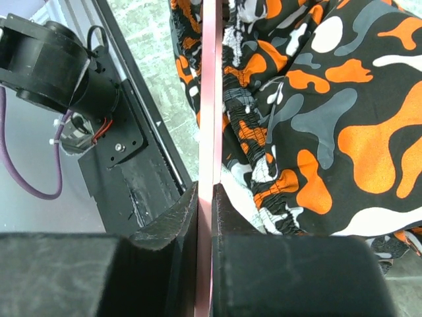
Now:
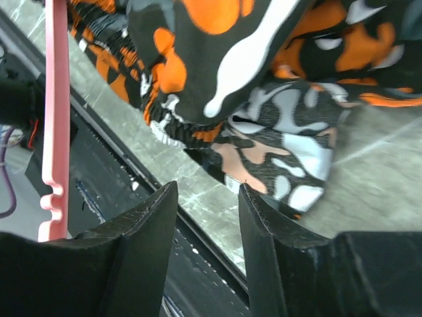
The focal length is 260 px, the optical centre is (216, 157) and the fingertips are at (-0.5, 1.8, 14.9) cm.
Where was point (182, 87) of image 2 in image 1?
[321, 213]
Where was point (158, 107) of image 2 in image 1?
[279, 204]
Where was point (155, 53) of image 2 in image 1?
[294, 163]
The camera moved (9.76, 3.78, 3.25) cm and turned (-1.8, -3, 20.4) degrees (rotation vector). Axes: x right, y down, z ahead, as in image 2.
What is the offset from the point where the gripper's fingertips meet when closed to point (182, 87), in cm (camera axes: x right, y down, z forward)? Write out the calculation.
Same point in image 1: (321, 213)
Lens distortion: small
Corrected for the turn = (321, 213) rotated by (1.8, 3, -20.4) degrees = (348, 163)
Disparity in x = 348 - 182 = 166 px
Pixels from centre = 348 - 216 = 132 px
Depth = (focal length * move right - pixels from centre * move ahead) / disparity = (260 * 9.76 - 132 * 3.25) / 166 = (2537.6 - 429) / 166 = 2108.6 / 166 = 12.7 cm
Right of the camera = (x - centre x) * depth / focal length = (182 - 216) * 12.7 / 260 = -1.7 cm
Down from the camera = (y - centre y) * depth / focal length = (87 - 157) * 12.7 / 260 = -3.4 cm
From the fingertips = (right, down, depth) - fingertips = (-1.7, -3.4, 12.7) - (-0.5, 1.8, 14.9) = (-1.2, -5.2, -2.2) cm
Between the fingers? no
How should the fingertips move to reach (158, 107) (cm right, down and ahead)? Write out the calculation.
Same point in image 1: (279, 204)
Lens distortion: small
Corrected for the turn = (279, 204) rotated by (1.8, 3, -20.4) degrees = (304, 169)
Disparity in x = 304 - 158 = 146 px
Pixels from centre = 304 - 216 = 88 px
Depth = (focal length * move right - pixels from centre * move ahead) / disparity = (260 * 9.76 - 88 * 3.25) / 146 = (2537.6 - 286) / 146 = 2251.6 / 146 = 15.4 cm
Right of the camera = (x - centre x) * depth / focal length = (158 - 216) * 15.4 / 260 = -3.4 cm
Down from the camera = (y - centre y) * depth / focal length = (107 - 157) * 15.4 / 260 = -3.0 cm
From the fingertips = (right, down, depth) - fingertips = (-3.4, -3.0, 15.4) - (-0.5, 1.8, 14.9) = (-2.9, -4.8, 0.5) cm
Between the fingers? no
